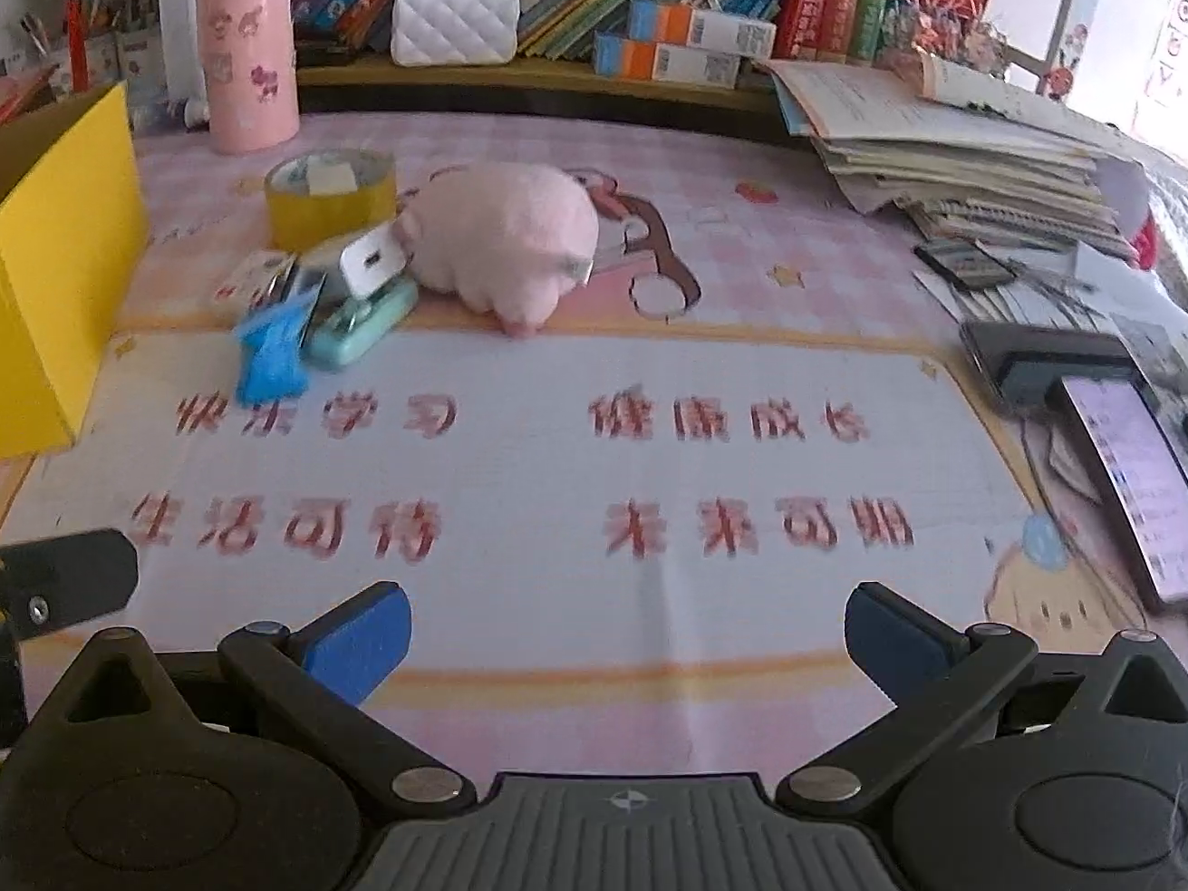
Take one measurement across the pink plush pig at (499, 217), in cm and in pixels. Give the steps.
Physical size ≈ 7.8 cm
Edges: (458, 298), (528, 163)
Size in the image = √((528 − 458)² + (298 − 163)²) = 152 px
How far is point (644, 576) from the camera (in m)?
0.248
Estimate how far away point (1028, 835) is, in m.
0.042
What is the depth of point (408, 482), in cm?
26.5
